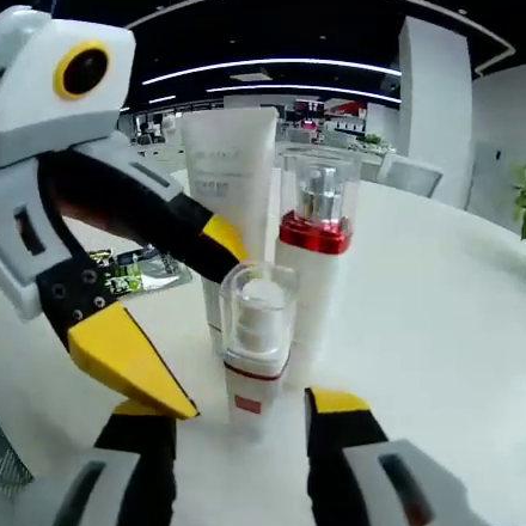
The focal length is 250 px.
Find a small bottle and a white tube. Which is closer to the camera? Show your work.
Small bottle: at (260, 291), depth ~ 9.6 cm
White tube: at (227, 141), depth ~ 12.3 cm
Depths: 9.6 < 12.3
Closer: small bottle
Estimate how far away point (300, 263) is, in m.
0.13
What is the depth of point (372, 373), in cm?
18.9
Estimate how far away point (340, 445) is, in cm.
6.2
